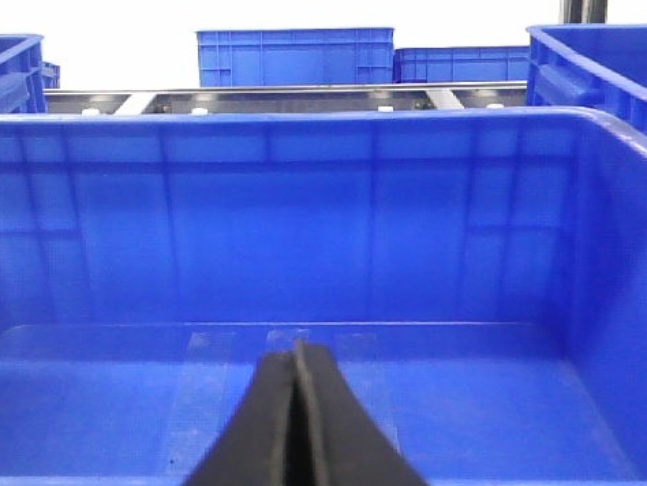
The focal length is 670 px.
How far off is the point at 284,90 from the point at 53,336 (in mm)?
728

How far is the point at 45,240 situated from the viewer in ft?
1.525

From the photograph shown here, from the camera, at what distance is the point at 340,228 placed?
46.6 centimetres

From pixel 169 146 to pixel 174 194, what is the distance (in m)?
0.034

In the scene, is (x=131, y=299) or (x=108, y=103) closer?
(x=131, y=299)

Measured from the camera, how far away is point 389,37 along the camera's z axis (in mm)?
1501

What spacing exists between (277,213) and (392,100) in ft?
2.349

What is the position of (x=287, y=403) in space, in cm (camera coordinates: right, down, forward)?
(-0.5, 2.2, 9.3)

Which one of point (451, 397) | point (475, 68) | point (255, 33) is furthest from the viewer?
point (475, 68)

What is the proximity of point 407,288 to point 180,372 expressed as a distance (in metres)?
0.170

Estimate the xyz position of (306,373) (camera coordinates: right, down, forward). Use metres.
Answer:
(-0.003, 0.020, 0.102)

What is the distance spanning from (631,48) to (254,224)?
527 millimetres

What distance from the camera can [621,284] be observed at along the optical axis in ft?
1.302

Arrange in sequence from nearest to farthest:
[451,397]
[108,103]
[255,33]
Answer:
[451,397]
[108,103]
[255,33]

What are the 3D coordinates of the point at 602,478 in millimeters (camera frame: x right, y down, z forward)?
(150, 126, 381)

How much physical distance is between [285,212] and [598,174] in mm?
197

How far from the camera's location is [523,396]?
1.439ft

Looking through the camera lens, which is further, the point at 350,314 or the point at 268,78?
the point at 268,78

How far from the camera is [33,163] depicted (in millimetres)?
440

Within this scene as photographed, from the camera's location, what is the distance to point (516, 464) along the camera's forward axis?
15.38 inches

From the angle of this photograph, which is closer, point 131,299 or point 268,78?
point 131,299

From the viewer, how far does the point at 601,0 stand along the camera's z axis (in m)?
1.845

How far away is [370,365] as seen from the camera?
46.3 centimetres
